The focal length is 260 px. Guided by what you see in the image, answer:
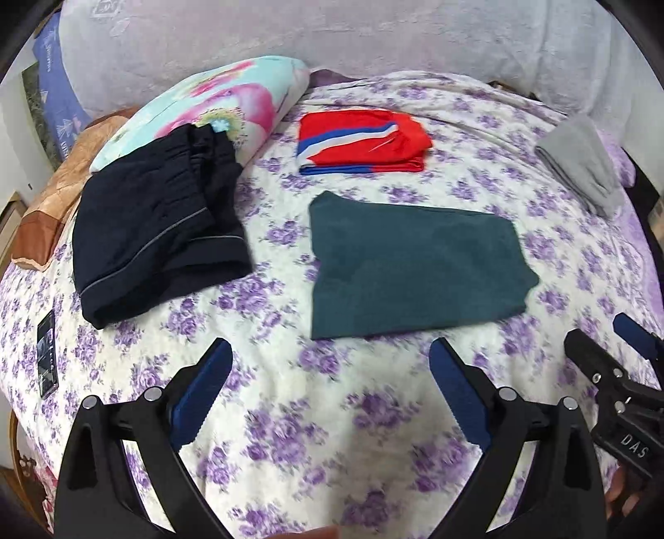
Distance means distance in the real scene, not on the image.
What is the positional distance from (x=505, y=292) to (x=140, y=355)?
0.416m

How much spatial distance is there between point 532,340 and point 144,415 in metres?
0.345

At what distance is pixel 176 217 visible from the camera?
22.7cm

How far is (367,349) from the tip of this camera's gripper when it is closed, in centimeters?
12.1

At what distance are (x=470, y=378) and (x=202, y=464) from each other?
0.788 feet

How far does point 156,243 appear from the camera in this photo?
8.54 inches

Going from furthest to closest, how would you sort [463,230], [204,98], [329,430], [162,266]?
[204,98] → [463,230] → [162,266] → [329,430]

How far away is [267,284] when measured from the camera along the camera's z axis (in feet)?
0.928

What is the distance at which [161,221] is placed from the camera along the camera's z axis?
22.2cm

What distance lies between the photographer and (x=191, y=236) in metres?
0.244

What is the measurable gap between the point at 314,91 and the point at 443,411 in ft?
2.357

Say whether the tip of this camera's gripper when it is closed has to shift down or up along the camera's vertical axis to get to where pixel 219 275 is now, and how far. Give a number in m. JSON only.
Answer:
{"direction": "up", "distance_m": 0.032}

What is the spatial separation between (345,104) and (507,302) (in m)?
0.515

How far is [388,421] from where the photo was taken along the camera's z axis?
199 millimetres

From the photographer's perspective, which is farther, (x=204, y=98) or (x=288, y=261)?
(x=204, y=98)

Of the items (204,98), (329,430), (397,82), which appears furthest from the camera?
(397,82)

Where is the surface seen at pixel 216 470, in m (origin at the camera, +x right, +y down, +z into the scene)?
(-0.105, 0.184, 0.167)

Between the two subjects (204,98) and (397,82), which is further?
(397,82)

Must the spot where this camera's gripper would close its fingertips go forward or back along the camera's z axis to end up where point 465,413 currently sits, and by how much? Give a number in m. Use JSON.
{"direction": "back", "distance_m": 0.057}

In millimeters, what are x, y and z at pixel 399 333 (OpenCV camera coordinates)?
(70, 61, 246)

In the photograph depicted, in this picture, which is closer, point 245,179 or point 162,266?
point 162,266

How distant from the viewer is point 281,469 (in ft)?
0.570

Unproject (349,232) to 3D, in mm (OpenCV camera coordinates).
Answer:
(23, -47, 292)

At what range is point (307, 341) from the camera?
0.246m

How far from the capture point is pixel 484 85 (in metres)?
0.397

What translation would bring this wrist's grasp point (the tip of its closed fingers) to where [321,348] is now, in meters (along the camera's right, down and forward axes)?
(-0.008, 0.039, 0.112)

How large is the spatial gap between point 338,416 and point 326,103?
1.983 ft
